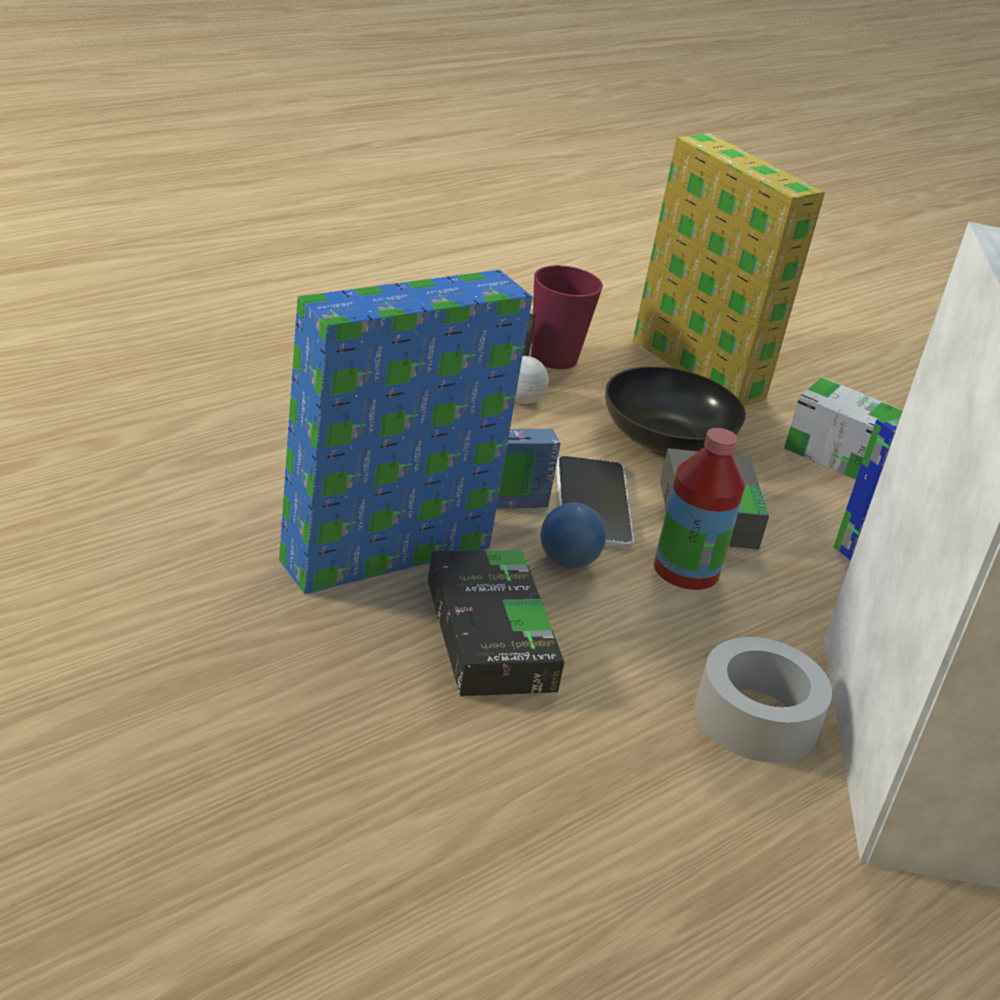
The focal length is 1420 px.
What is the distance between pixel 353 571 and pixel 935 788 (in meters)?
0.566

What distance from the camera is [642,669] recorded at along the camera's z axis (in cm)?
132.4

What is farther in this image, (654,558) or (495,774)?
(654,558)

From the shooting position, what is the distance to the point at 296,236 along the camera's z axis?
2.011 meters

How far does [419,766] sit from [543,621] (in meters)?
0.197

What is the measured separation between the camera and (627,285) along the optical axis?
203.4cm

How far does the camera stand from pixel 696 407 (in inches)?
67.96

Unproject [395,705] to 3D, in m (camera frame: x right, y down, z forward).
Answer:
(-0.091, 0.179, 1.235)

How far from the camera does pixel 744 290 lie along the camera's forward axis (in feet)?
5.610

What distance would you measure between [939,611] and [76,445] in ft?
2.951

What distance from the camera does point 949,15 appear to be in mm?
3747

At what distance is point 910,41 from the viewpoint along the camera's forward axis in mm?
3455

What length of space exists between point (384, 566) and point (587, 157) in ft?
4.207

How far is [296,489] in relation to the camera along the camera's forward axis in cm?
131.0

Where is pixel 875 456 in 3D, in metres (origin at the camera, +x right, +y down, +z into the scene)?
(0.387, -0.045, 1.464)

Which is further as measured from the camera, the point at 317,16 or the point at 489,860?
the point at 317,16

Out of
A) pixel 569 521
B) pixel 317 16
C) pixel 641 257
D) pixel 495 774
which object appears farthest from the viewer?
pixel 317 16

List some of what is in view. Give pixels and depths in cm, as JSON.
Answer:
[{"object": "box", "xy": [529, 468], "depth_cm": 149.0}]
